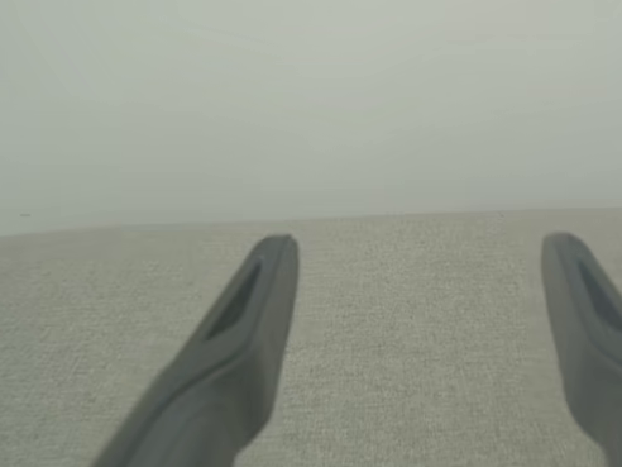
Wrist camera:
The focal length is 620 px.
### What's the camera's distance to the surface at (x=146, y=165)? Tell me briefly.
From the lens, the surface at (x=146, y=165) is about 66 cm away.

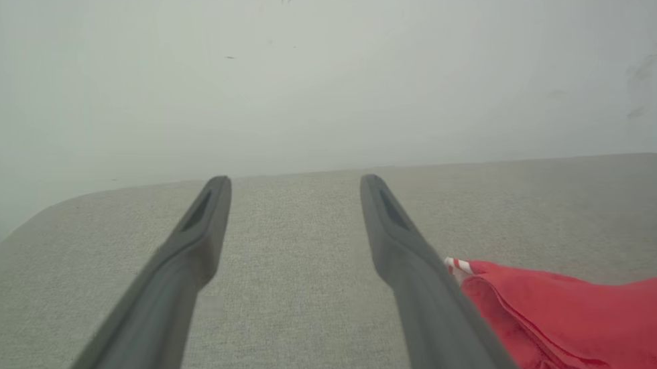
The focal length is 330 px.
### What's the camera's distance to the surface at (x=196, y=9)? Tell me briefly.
From the lens, the surface at (x=196, y=9) is about 52 cm away.

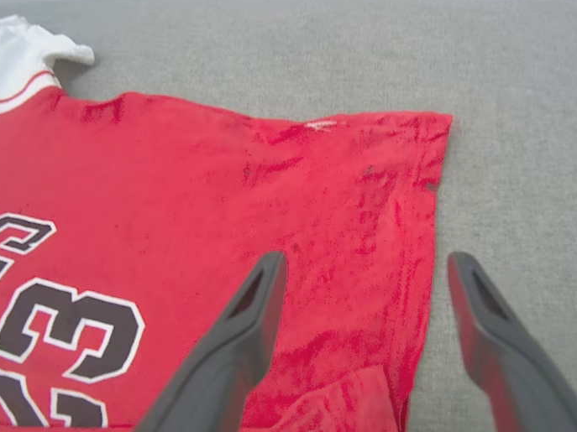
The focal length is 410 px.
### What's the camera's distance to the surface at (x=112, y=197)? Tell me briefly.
From the lens, the surface at (x=112, y=197) is about 27 cm away.

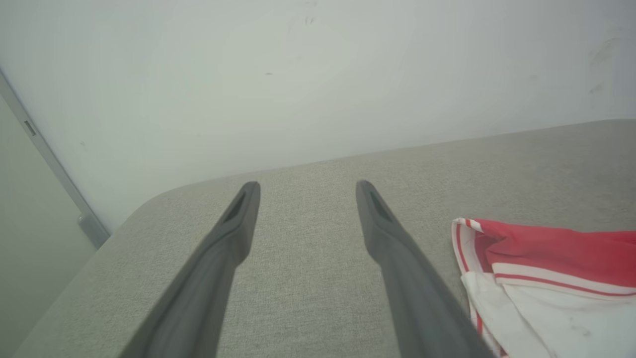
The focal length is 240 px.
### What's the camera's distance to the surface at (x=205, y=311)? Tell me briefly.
From the lens, the surface at (x=205, y=311) is about 6 cm away.

